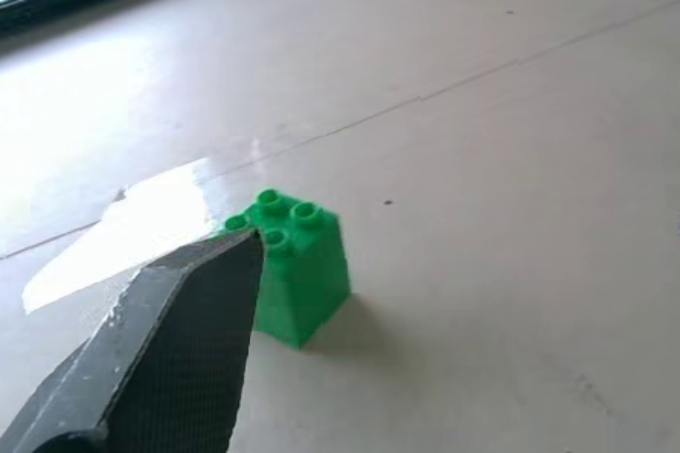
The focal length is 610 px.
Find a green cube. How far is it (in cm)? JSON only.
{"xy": [288, 267], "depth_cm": 18.2}
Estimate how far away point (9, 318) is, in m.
0.212
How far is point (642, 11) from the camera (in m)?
0.421
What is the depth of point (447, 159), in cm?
28.3
